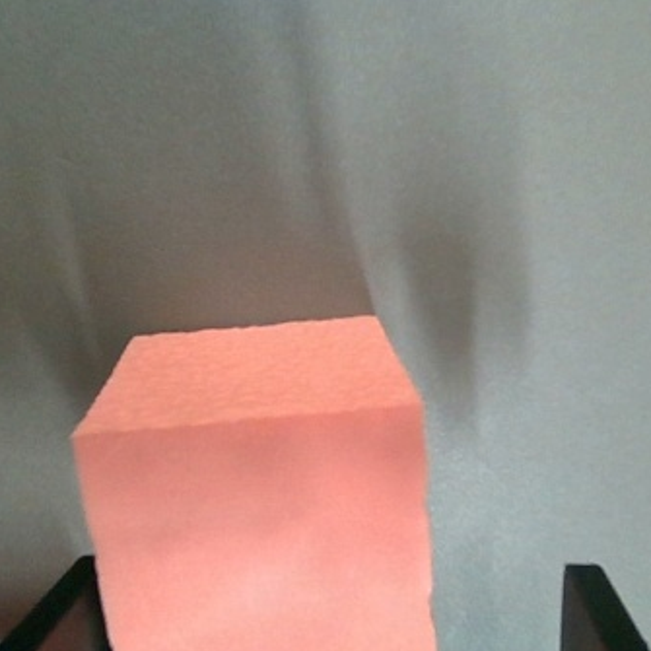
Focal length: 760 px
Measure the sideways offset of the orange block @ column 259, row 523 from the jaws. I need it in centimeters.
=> left by 1.0 cm
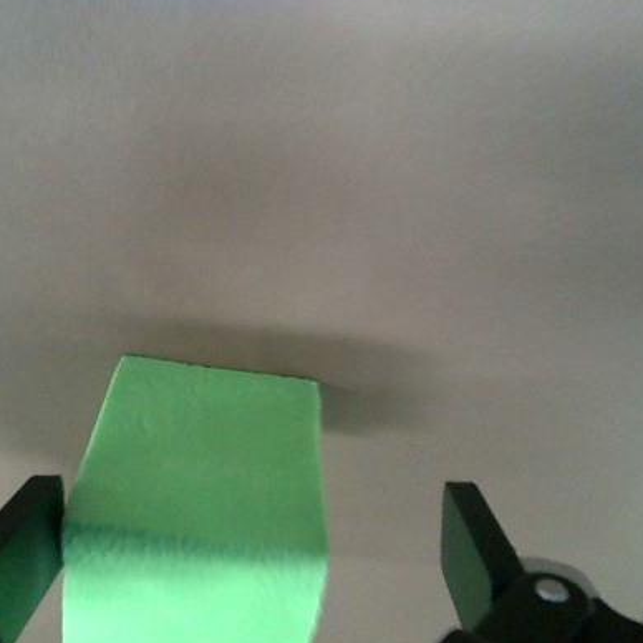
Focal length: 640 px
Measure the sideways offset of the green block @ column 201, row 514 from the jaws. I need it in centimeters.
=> left by 1.0 cm
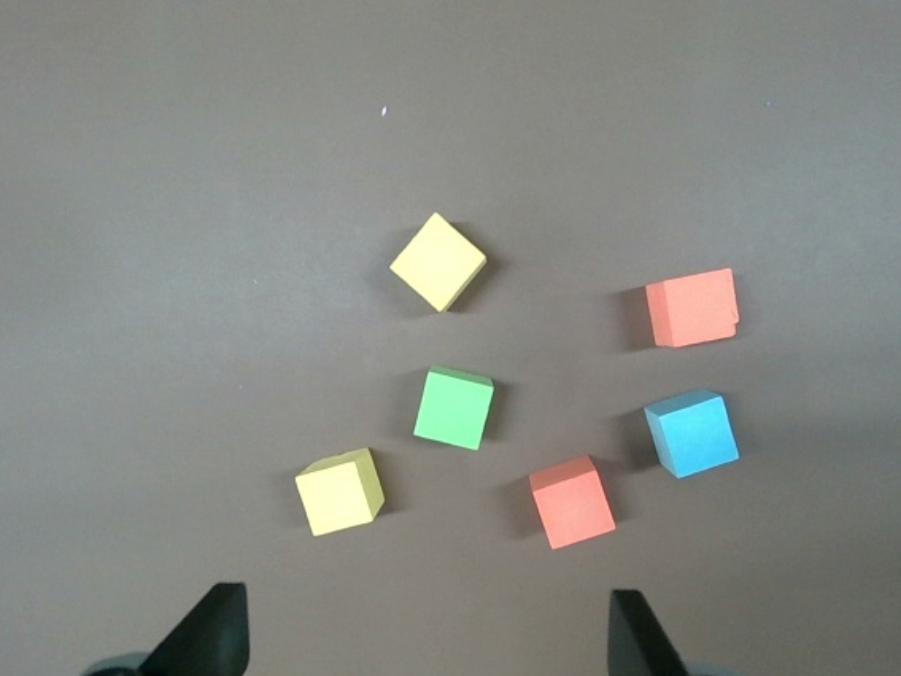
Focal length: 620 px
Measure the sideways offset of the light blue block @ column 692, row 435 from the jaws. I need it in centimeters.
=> right by 21.3 cm
